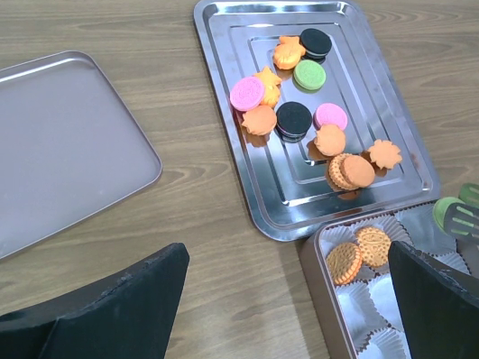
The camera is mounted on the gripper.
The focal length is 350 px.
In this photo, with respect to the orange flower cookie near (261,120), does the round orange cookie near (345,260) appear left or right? Right.
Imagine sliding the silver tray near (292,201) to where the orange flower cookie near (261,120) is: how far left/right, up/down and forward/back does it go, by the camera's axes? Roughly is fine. 4 centimetres to the left / 10 centimetres up / 1 centimetre forward.
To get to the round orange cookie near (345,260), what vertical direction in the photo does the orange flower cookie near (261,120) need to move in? Down.
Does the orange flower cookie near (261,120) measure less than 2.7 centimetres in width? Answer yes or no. No.
